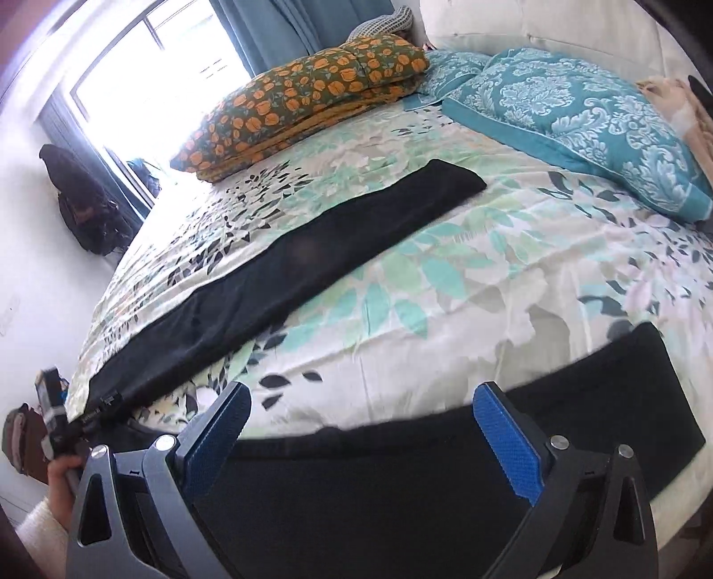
### What's the z-distance of the orange pillow seen at (303, 98) from the camera, in millimetres? Number only.
675

### What's the z-distance of the flowered bed sheet seen at (445, 276) from the camera, in millimetres? Number only.
265

### What's the z-distance of point (515, 115) from the camera, in millimetres? Number only.
365

### What's the z-distance of point (301, 344) from the camera, in millimetres? Number only.
283

### What's the z-distance of point (511, 115) from the camera, in millimetres? Number only.
379

### What's the z-distance of point (583, 209) from the camera, in millimetres? Number only.
241

